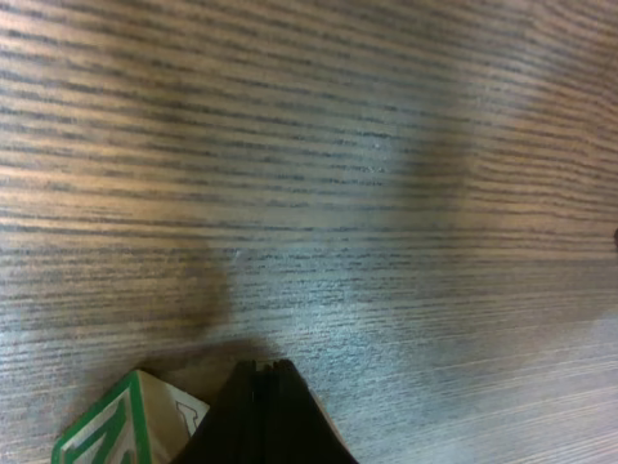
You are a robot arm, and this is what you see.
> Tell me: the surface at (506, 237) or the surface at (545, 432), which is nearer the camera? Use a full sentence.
The surface at (506, 237) and the surface at (545, 432) differ in depth, and the closer of them is the surface at (506, 237).
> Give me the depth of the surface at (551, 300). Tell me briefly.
The surface at (551, 300) sits 6.5in from the camera.
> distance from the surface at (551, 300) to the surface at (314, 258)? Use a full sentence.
The direct distance between the surface at (551, 300) and the surface at (314, 258) works out to 4.3in.
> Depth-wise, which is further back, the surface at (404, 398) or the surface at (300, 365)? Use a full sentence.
Of the surface at (404, 398) and the surface at (300, 365), the one farther from the camera is the surface at (404, 398).
